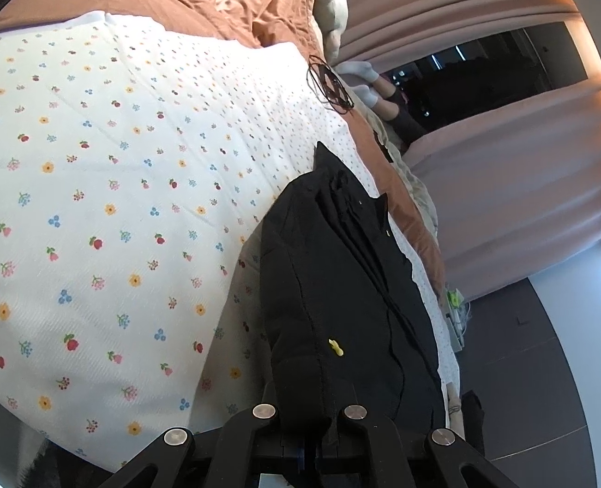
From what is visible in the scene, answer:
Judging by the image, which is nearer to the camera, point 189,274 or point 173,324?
point 173,324

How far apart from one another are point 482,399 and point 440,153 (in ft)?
5.084

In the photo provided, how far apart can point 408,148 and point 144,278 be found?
5.431 feet

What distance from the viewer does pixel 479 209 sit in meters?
1.588

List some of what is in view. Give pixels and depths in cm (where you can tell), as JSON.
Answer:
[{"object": "black garment", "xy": [341, 293], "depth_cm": 33.8}, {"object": "small yellow tag", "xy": [335, 347]}, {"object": "pink curtains", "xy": [511, 168], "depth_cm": 139.3}, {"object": "flowered white bedspread", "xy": [73, 191], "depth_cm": 11.5}]

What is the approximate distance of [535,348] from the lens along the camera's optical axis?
4.377ft

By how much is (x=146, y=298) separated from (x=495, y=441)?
188.1 cm

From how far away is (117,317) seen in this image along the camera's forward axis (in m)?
0.114

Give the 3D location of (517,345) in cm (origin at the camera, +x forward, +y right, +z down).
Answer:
(145.3, 151.2, 65.0)

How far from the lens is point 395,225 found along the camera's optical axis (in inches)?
35.83

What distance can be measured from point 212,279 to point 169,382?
0.076 m

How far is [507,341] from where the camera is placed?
1.543 m

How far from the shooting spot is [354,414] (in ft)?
0.234

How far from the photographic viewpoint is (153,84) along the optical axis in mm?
207

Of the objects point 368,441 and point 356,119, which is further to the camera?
point 356,119

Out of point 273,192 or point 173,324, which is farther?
point 273,192

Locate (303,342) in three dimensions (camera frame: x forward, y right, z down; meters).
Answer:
(0.114, 0.001, 0.041)

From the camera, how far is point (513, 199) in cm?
148.5
